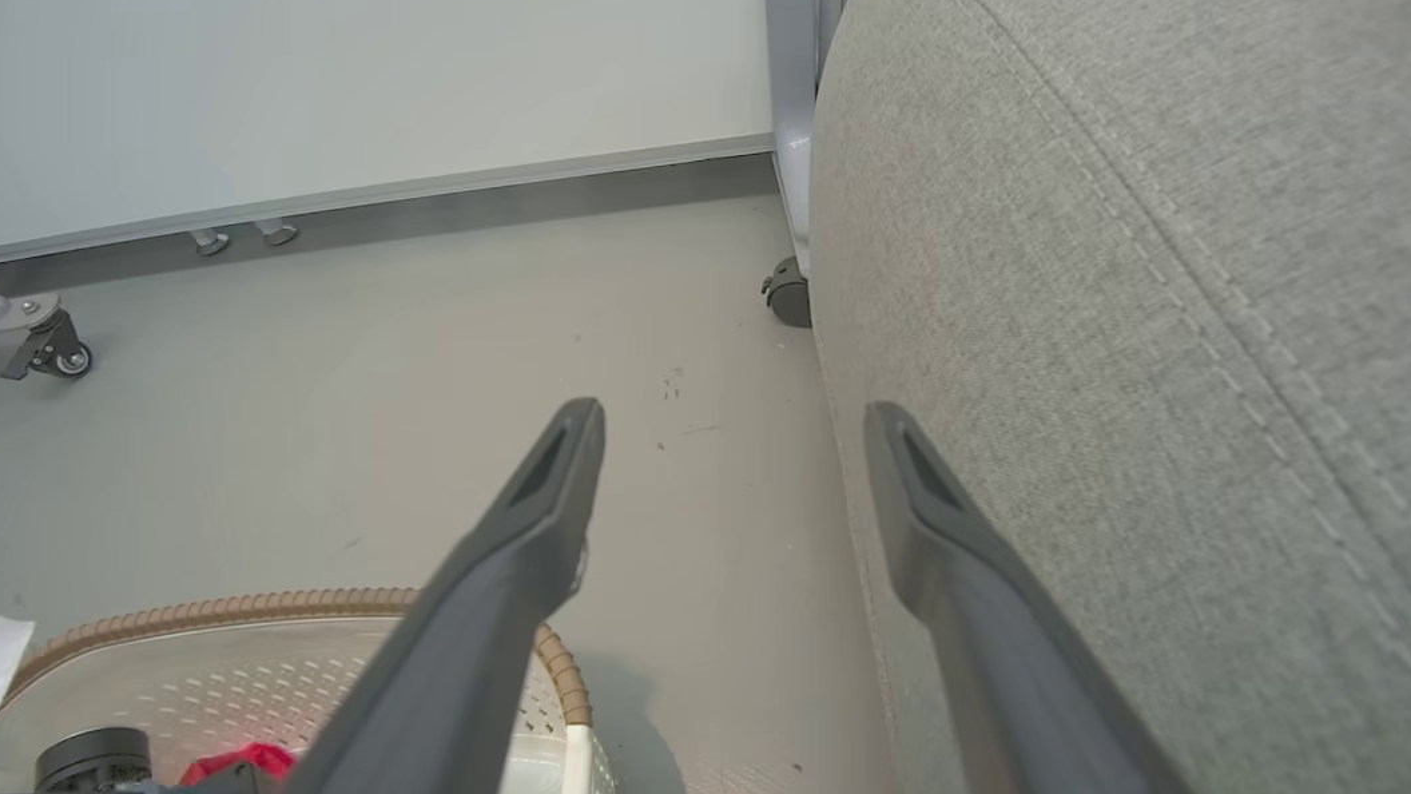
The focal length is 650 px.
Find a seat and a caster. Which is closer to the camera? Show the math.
Seat: pixel (1189, 354), depth: about 11.7 cm
Caster: pixel (789, 282), depth: about 57.3 cm
Comparison: 11.7 < 57.3
Closer: seat
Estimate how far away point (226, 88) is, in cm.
59.7
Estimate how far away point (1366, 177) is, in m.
0.110
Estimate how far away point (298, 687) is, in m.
0.345
